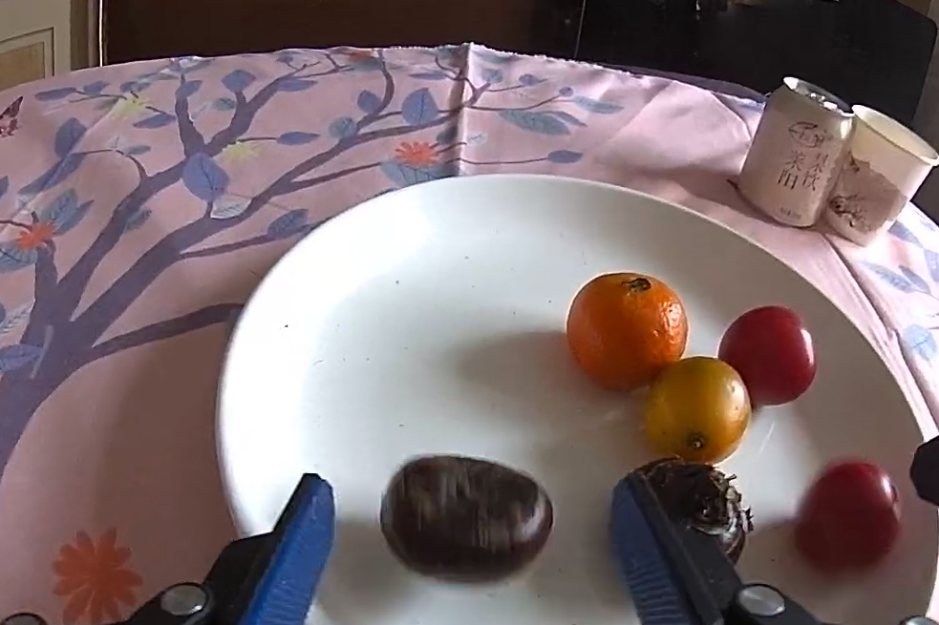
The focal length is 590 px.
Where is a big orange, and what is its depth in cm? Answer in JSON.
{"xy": [624, 331], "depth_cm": 19.5}
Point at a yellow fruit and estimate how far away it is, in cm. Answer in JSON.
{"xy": [698, 400], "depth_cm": 17.5}
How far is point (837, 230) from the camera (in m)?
0.358
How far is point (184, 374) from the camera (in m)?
0.200
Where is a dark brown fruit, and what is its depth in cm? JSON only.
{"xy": [455, 516], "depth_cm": 13.4}
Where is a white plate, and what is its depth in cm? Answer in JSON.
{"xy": [407, 331], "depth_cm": 22.3}
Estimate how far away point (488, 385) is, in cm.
21.1
